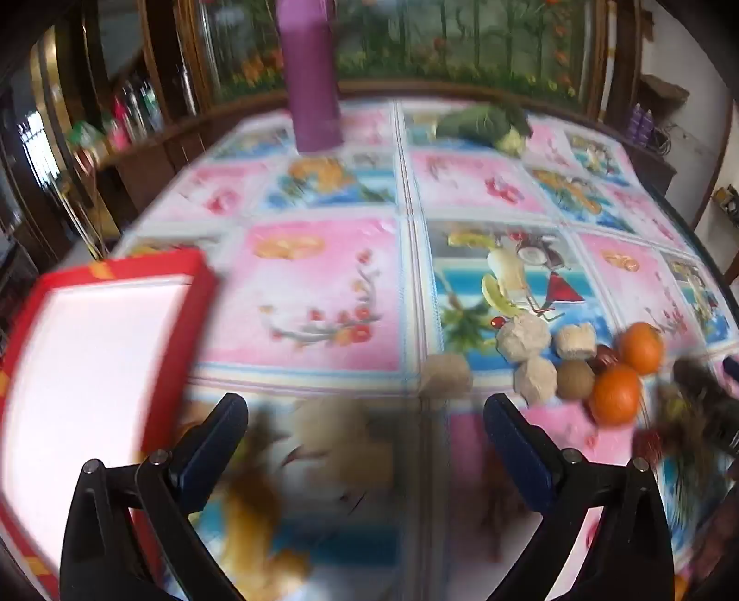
Now find how far pixel (262, 110) is from pixel (329, 343). I need it in millimeters. Answer: 1269 mm
Estimate depth: pixel (497, 524). I need it in millimeters. Answer: 85 mm
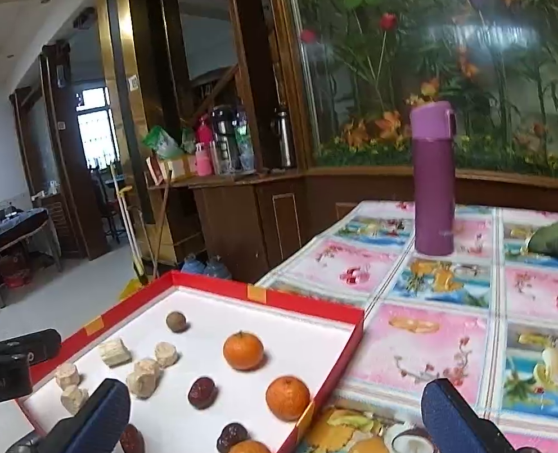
Now find how far pixel (377, 36) is from pixel (1, 157). I need it in millimeters. Answer: 4743 mm
Estimate depth: pixel (472, 447). I need it in millimeters. Answer: 64 mm
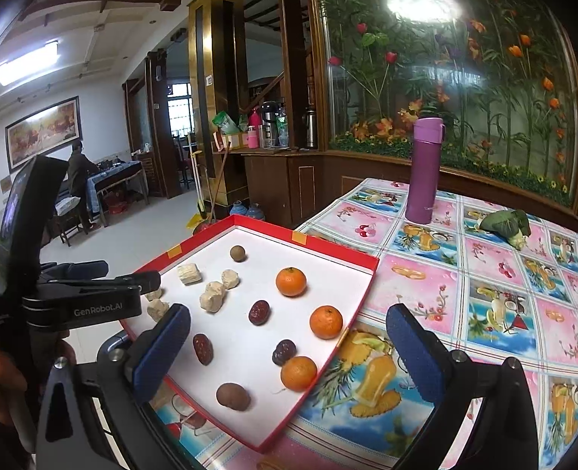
Now find how far pixel (133, 123) is from pixel (123, 138). I need it in millimeters. Answer: 384 mm
Estimate depth: pixel (191, 220). I need it in millimeters. Answer: 2353 mm
